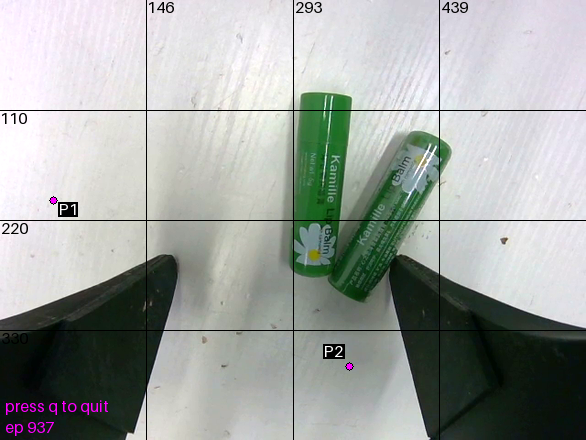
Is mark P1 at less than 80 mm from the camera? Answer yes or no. no
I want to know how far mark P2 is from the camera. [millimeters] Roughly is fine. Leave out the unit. 164
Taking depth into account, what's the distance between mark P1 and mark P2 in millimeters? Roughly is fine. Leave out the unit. 145
